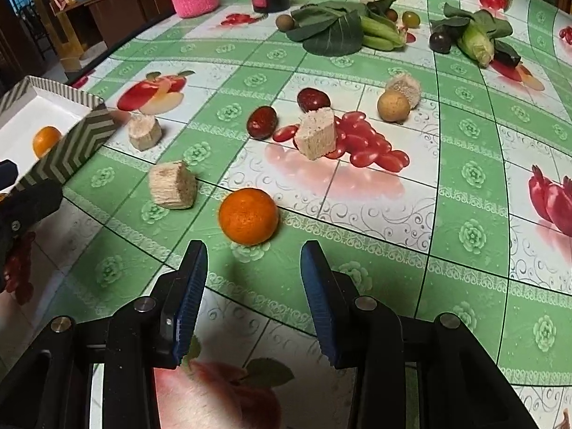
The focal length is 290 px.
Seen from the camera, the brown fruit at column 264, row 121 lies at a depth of 7.8 in.
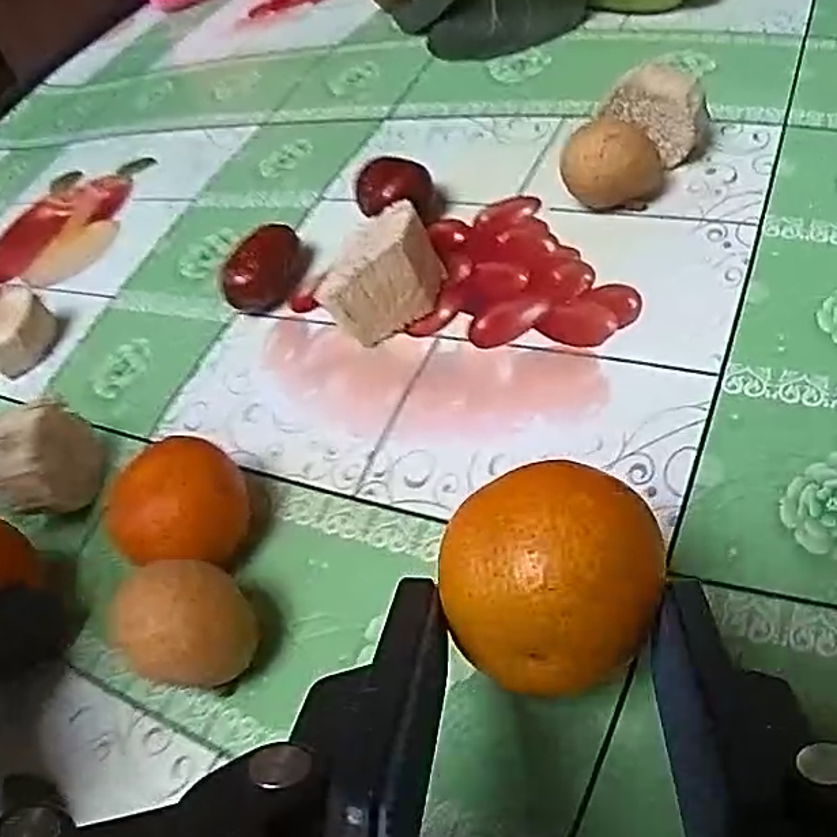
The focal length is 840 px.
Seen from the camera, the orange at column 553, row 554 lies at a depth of 4.4 in.
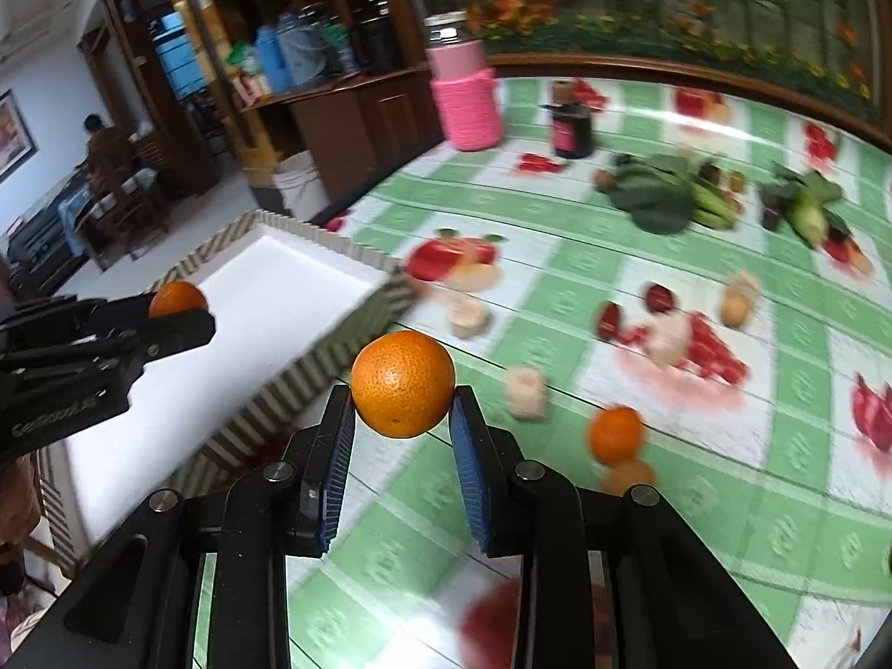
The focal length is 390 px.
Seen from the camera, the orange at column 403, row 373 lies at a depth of 4.3 in.
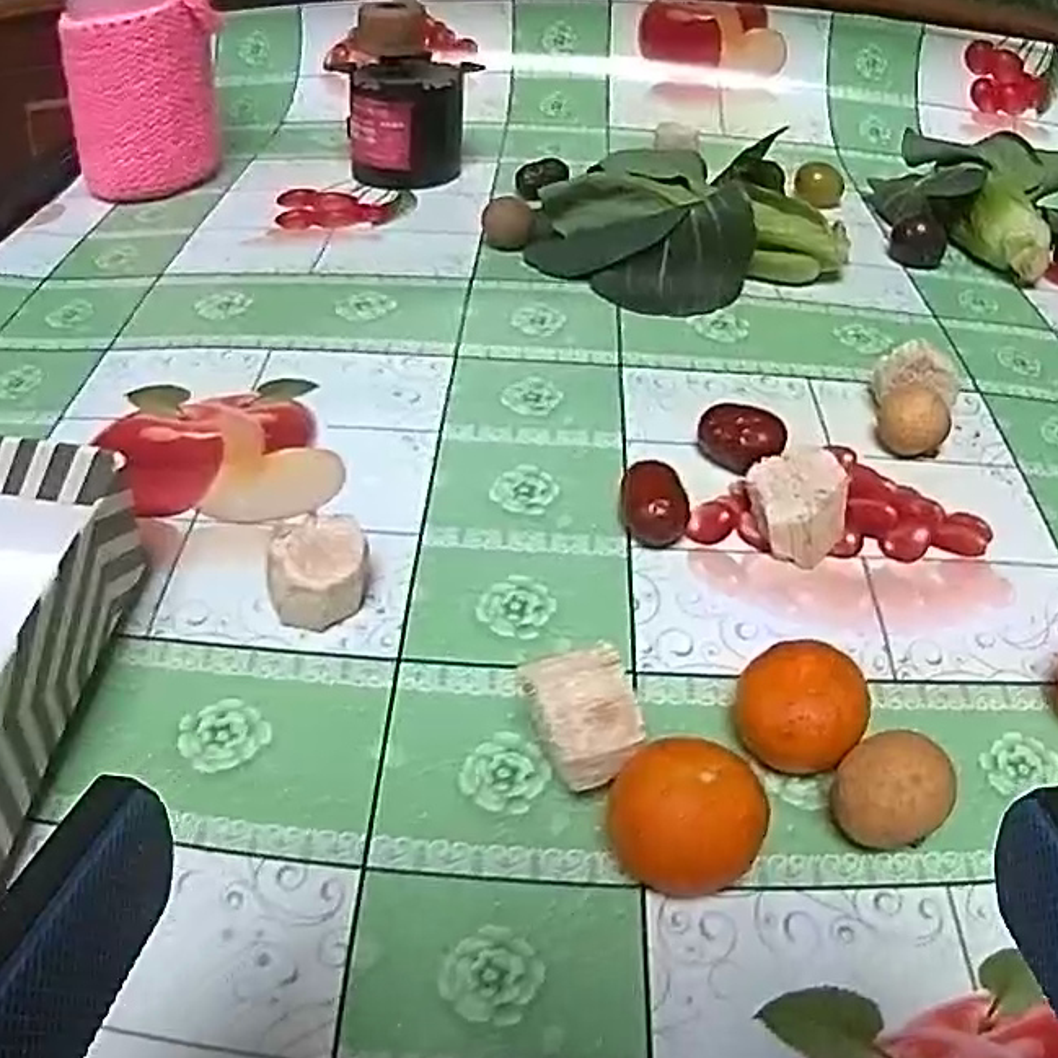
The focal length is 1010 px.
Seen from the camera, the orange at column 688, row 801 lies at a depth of 7.5 in.
